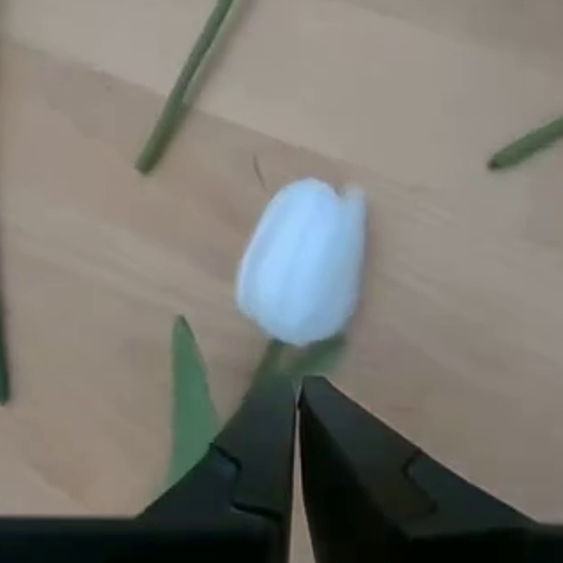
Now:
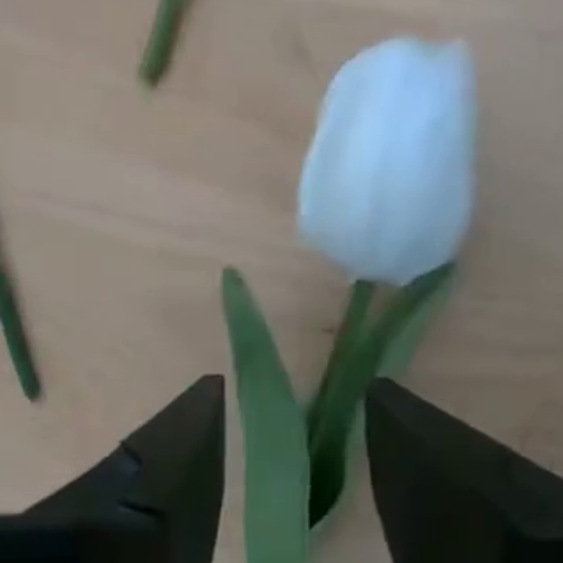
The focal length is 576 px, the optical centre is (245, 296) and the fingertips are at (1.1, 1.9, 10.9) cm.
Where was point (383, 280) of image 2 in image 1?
[288, 341]
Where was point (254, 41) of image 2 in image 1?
[223, 156]
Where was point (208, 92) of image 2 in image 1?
[183, 186]
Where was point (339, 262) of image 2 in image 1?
[259, 324]
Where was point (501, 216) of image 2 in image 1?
[380, 313]
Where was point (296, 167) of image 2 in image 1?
[239, 251]
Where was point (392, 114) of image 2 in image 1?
[302, 229]
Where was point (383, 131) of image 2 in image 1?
[294, 239]
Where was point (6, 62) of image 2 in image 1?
[33, 136]
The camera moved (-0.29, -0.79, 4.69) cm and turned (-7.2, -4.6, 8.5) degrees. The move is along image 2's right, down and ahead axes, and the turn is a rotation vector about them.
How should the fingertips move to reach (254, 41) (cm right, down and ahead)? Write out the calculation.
In image 1: (223, 156)
Lens distortion: small
Without the rotation = (223, 156) rotated by (7.2, 4.6, -8.5) degrees = (242, 79)
Shift in y = 79 − 41 = 38 px
Pixels from centre = 79 − 296 = -217 px
Depth = (focal length × move down − pixels from centre × move ahead) / shift = (576 × (-0.79) − (-217) × 4.69) / 38 = (-455.04 − (-1017.73)) / 38 = 562.69 / 38 = 14.8 cm
Right of the camera = (x − centre x) × depth / focal length = (254 − 245) × 14.8 / 576 = 0.2 cm
Down from the camera = (y − centre y) × depth / focal length = (41 − 296) × 14.8 / 576 = -6.6 cm
Offset = (right, down, depth) − fingertips = (0.2, -6.6, 14.8) − (1.1, 1.9, 10.9) = (-0.9, -8.5, 3.9) cm
Between the fingers? no
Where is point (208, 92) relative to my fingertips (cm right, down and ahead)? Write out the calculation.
In image 1: (183, 186)
Lens distortion: small
Without the rotation = (183, 186) rotated by (7.2, 4.6, -8.5) degrees = (207, 117)
Shift in y = 117 − 92 = 25 px
Pixels from centre = 117 − 296 = -179 px
Depth = (focal length × move down − pixels from centre × move ahead) / shift = (576 × (-0.79) − (-179) × 4.69) / 25 = (-455.04 − (-839.51)) / 25 = 384.47 / 25 = 15.4 cm
Right of the camera = (x − centre x) × depth / focal length = (208 − 245) × 15.4 / 576 = -1.0 cm
Down from the camera = (y − centre y) × depth / focal length = (92 − 296) × 15.4 / 576 = -5.5 cm
Offset = (right, down, depth) − fingertips = (-1.0, -5.5, 15.4) − (1.1, 1.9, 10.9) = (-2.1, -7.4, 4.5) cm
Between the fingers? no
